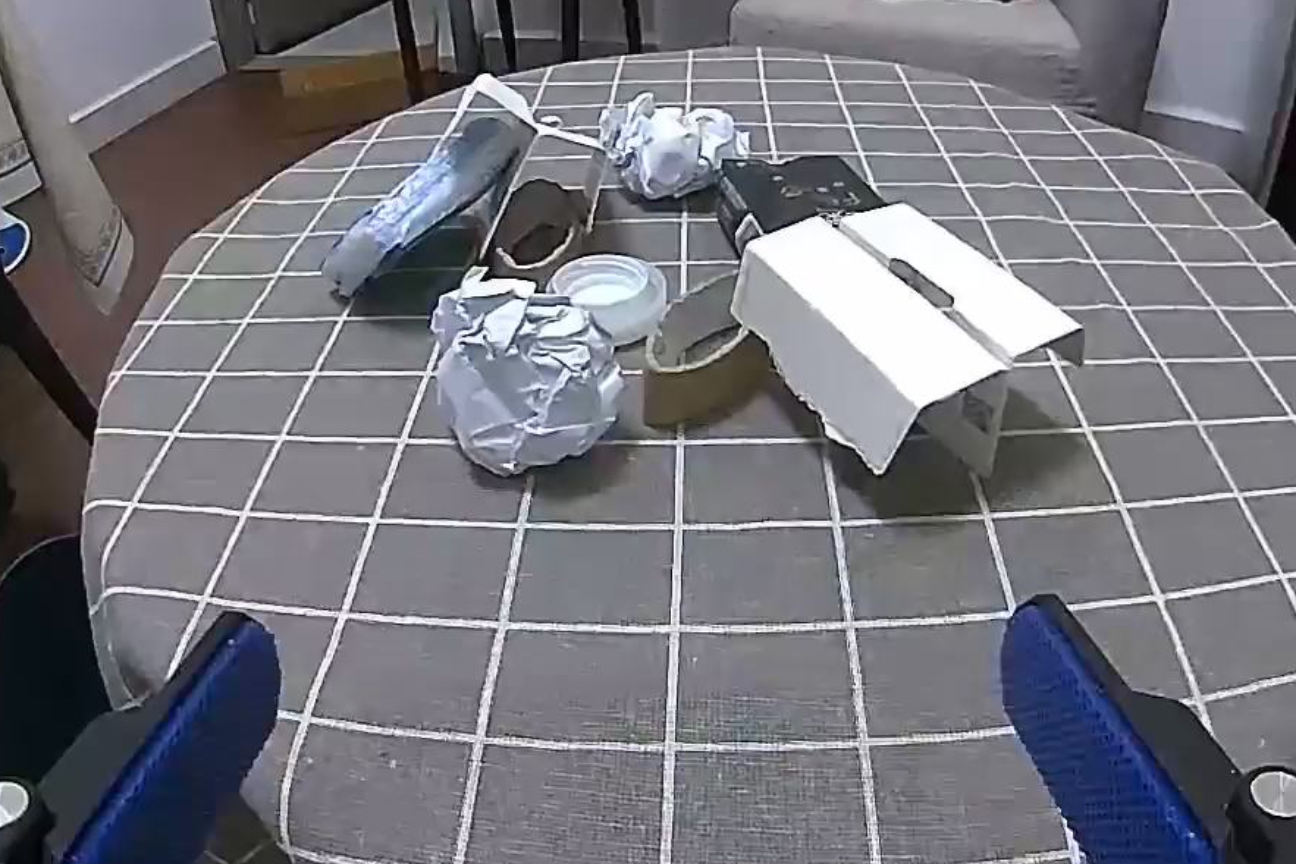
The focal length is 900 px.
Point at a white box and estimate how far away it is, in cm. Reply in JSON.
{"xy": [846, 317], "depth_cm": 22.4}
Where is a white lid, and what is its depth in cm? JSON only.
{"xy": [618, 291], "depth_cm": 29.2}
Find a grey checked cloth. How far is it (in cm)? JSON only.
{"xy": [650, 781], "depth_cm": 17.0}
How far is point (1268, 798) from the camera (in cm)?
6.2
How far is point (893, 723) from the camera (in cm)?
17.7
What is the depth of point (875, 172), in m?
0.390
